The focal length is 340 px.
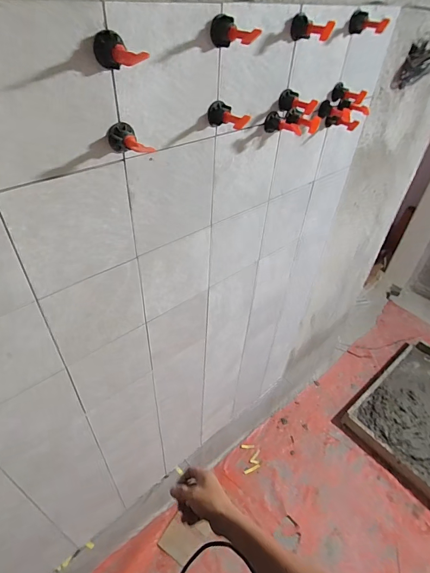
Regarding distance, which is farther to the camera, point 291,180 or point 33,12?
point 291,180

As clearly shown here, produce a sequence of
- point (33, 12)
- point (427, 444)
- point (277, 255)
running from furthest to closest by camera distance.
point (427, 444) > point (277, 255) > point (33, 12)

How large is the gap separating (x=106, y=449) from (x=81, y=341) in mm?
376

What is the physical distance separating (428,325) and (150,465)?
2346 mm

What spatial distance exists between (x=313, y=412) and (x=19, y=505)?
1458 millimetres

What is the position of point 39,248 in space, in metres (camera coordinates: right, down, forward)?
(-0.209, -0.045, 0.401)

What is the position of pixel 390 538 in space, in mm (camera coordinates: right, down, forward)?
(722, 1041, 1394)

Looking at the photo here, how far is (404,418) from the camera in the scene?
172.2 cm

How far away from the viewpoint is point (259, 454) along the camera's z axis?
5.258 ft

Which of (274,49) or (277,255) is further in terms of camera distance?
(277,255)

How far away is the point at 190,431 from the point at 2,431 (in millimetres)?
636

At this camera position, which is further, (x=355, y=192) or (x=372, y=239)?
(x=372, y=239)

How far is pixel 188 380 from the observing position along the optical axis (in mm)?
865

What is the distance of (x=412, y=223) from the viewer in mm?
2306

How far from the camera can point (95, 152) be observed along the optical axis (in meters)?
0.388

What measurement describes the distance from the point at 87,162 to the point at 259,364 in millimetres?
951

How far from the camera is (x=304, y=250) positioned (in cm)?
95.5

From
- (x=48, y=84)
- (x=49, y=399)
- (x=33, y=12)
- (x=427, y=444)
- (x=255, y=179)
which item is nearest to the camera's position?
(x=33, y=12)

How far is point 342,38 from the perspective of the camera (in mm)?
569

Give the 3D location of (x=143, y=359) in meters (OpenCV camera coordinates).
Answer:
(-0.143, 0.147, 0.679)

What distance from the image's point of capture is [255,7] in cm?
43.6

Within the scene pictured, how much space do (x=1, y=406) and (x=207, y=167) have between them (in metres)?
0.467

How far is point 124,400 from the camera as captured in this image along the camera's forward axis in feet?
2.317
